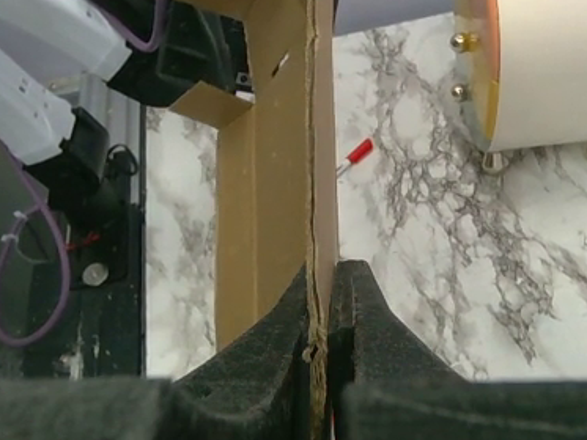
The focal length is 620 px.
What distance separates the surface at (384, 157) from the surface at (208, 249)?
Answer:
Roughly 240 mm in a straight line.
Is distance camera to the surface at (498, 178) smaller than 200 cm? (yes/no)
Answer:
Yes
